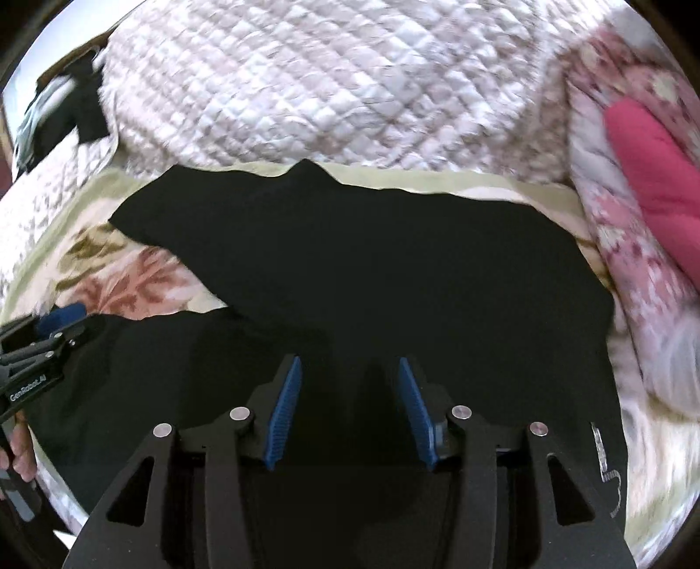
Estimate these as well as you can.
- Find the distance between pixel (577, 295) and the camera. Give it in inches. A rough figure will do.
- 6 inches, roughly.
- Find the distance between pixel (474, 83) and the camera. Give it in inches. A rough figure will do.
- 10 inches, roughly.
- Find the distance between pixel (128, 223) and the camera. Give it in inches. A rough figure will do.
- 11 inches, roughly.
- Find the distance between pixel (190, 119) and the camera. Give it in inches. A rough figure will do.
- 13 inches, roughly.
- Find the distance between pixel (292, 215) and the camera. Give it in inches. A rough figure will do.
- 9 inches, roughly.
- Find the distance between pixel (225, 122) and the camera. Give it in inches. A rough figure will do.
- 13 inches, roughly.
